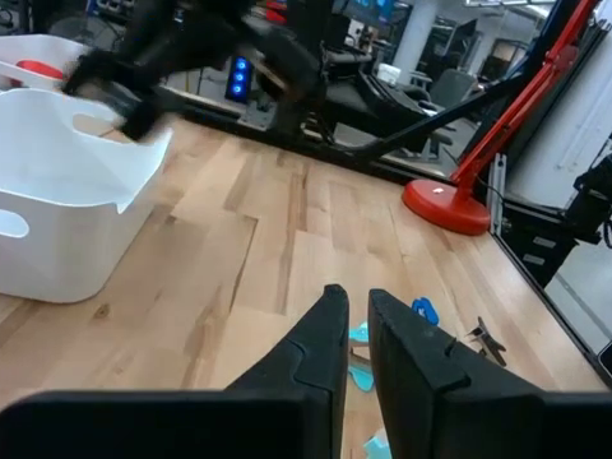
In the depth comparison of the point at x=483, y=378 and the point at x=384, y=235, the closer one is the point at x=483, y=378.
From where the picture was taken, the point at x=213, y=245 is about fifteen inches away.
Between the point at x=208, y=193 and the point at x=483, y=378, the distance is seventeen inches.
From the viewpoint of this photo, the point at x=208, y=193 is nineteen inches away.
The distance from the camera to the point at x=533, y=166 comes out to one hundred twenty-eight inches.
